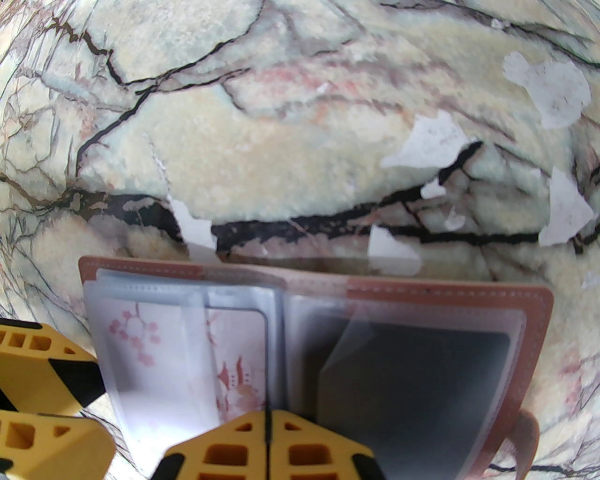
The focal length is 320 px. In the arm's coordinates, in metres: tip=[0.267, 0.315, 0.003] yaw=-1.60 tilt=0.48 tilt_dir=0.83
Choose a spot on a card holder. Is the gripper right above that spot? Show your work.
Card holder: pixel (445, 293)
Where the gripper would land: (278, 400)
Offset right in the image ≈ 0.043 m
Offset up in the image ≈ 0.040 m
Image right, in the arm's axes = (cos(yaw), sin(yaw)) = (cos(-1.60), sin(-1.60)) = (-0.029, -1.000)
Image up, in the arm's axes = (-sin(yaw), cos(yaw)) = (1.000, -0.029)
Move = offset right · image right + offset up · image up = 0.043 · (-0.029, -1.000) + 0.040 · (1.000, -0.029) = (0.039, -0.044) m
New position = tip + move = (0.267, 0.315) + (0.039, -0.044) = (0.306, 0.271) m
Distance to move = √(0.039² + (-0.044)²) = 0.059 m
Lined up (within 0.02 m)? 0.059 ≥ 0.02, so no
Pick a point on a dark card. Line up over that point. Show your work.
Dark card: pixel (413, 375)
Where the gripper would land: (278, 400)
Offset right in the image ≈ 0.038 m
Offset up in the image ≈ 0.018 m
Image right, in the arm's axes = (cos(yaw), sin(yaw)) = (cos(-1.60), sin(-1.60)) = (-0.029, -1.000)
Image up, in the arm's axes = (-sin(yaw), cos(yaw)) = (1.000, -0.029)
Move = offset right · image right + offset up · image up = 0.038 · (-0.029, -1.000) + 0.018 · (1.000, -0.029) = (0.017, -0.039) m
New position = tip + move = (0.267, 0.315) + (0.017, -0.039) = (0.284, 0.276) m
Distance to move = √(0.017² + (-0.039)²) = 0.043 m
Lined up before the move (within 0.02 m)? 0.043 ≥ 0.02, so no
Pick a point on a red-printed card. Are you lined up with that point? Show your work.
Red-printed card: pixel (236, 347)
Where the gripper would land: (278, 400)
Offset right in the image ≈ -0.012 m
Offset up in the image ≈ 0.020 m
Image right, in the arm's axes = (cos(yaw), sin(yaw)) = (cos(-1.60), sin(-1.60)) = (-0.029, -1.000)
Image up, in the arm's axes = (-sin(yaw), cos(yaw)) = (1.000, -0.029)
Move = offset right · image right + offset up · image up = -0.012 · (-0.029, -1.000) + 0.020 · (1.000, -0.029) = (0.020, 0.011) m
New position = tip + move = (0.267, 0.315) + (0.020, 0.011) = (0.287, 0.326) m
Distance to move = √(0.020² + 0.011²) = 0.023 m
Lined up (within 0.02 m)? 0.023 ≥ 0.02, so no
